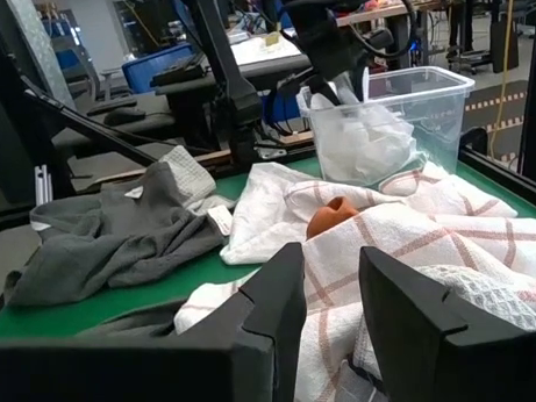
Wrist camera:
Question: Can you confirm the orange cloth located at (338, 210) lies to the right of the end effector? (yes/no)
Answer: Yes

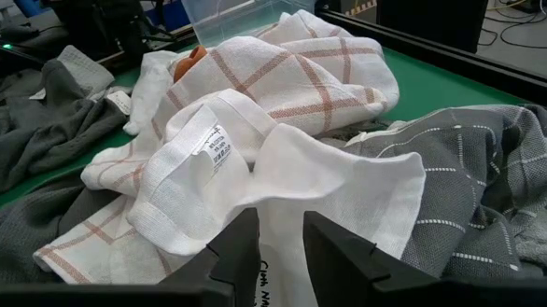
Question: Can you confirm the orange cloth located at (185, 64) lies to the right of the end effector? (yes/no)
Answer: No

